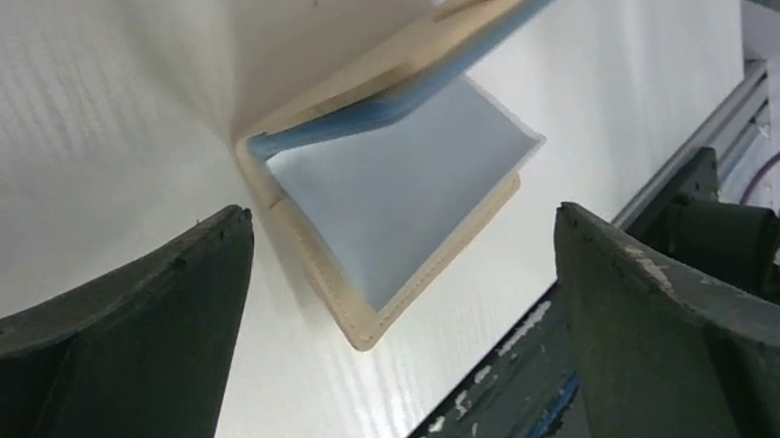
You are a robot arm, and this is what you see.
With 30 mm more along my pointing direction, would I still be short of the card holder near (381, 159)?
yes

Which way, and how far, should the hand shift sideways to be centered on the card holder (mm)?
left by 8 mm

